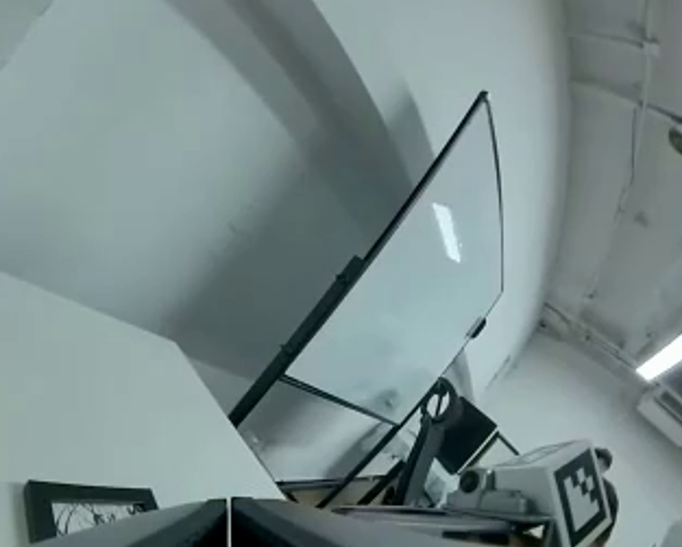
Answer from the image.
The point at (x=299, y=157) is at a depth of 35.3 inches.
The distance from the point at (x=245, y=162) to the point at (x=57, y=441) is 28.8 inches.
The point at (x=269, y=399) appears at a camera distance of 49.2 inches.
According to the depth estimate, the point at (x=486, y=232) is 49.4 inches from the camera.
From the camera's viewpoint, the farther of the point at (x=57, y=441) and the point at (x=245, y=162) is the point at (x=245, y=162).
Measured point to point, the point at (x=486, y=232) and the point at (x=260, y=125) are 34.6 inches apart.
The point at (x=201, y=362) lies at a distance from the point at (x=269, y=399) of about 17.0 inches.
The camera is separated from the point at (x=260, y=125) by 30.5 inches.
